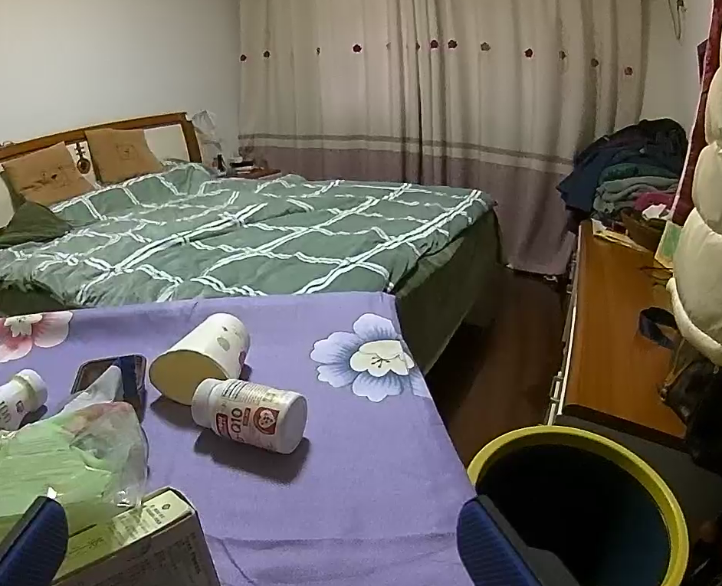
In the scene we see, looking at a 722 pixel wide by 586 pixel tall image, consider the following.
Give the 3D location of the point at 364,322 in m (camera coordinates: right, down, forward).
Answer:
(0.004, 0.033, 0.530)

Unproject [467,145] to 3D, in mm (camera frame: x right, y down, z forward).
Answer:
(735, -989, 3010)

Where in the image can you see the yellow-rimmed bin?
(671, 521)

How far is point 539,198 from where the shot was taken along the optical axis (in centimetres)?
284.3

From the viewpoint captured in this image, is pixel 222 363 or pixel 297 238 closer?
pixel 222 363

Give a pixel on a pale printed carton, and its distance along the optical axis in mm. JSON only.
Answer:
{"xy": [142, 558], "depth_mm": 177}

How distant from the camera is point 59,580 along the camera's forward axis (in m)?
0.15

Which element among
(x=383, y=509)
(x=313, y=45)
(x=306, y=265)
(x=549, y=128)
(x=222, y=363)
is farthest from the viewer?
(x=313, y=45)

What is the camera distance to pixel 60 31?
2.12m

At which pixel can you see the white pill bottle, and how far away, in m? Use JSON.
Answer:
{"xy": [250, 416], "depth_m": 0.331}

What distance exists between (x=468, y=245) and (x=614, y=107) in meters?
1.78

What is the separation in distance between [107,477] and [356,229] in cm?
144.9

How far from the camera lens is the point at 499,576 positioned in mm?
86

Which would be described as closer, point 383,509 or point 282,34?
point 383,509

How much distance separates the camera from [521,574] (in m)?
0.08

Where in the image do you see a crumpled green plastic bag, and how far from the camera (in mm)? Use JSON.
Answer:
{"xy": [19, 476], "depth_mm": 175}

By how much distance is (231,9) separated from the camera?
3312 millimetres

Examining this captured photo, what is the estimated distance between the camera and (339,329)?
0.52 metres

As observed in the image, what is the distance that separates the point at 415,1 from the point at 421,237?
221.4 cm

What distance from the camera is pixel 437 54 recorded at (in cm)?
288.4

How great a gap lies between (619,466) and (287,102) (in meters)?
3.54
